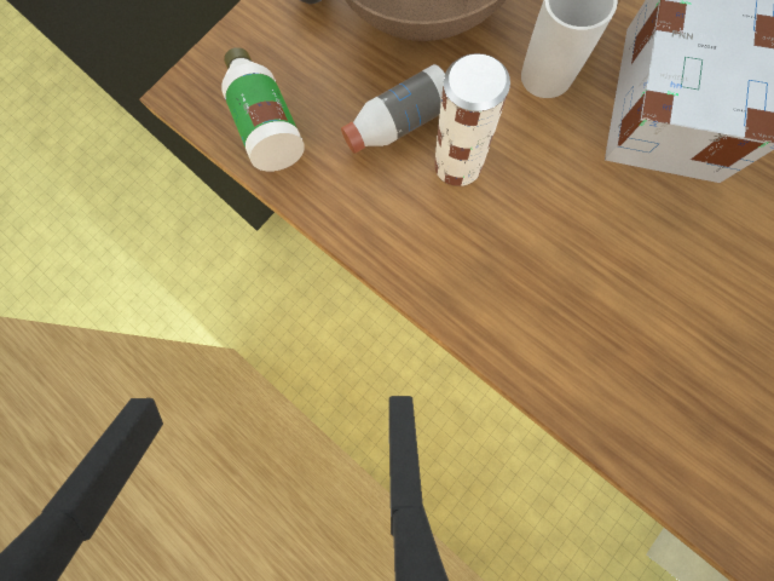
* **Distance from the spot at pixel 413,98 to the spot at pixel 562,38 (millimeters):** 151
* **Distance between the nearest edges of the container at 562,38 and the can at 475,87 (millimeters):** 97
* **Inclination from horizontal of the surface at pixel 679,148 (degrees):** 90
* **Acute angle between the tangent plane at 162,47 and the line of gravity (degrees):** 0
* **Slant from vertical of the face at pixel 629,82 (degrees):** 0
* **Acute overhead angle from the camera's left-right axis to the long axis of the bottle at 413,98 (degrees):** 31
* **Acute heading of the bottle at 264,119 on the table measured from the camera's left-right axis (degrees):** 66
